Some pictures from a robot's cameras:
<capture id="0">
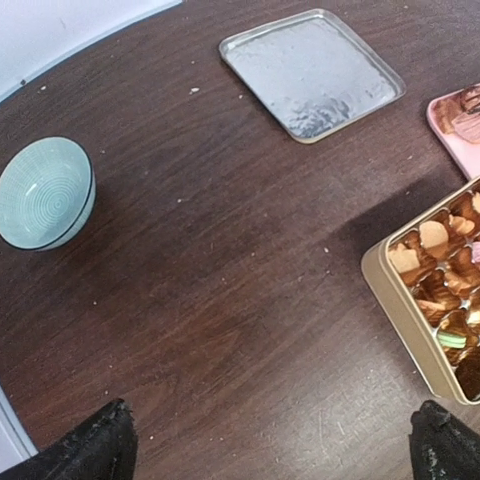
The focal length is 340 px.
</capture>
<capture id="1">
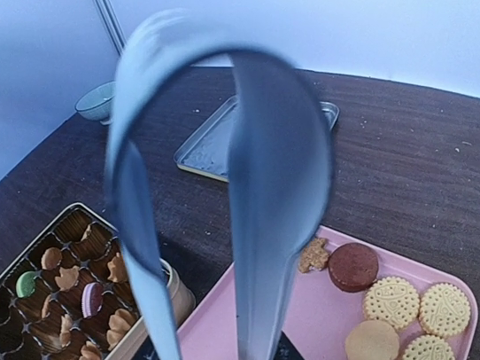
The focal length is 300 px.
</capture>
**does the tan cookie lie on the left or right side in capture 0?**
right

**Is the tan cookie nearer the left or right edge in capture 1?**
right

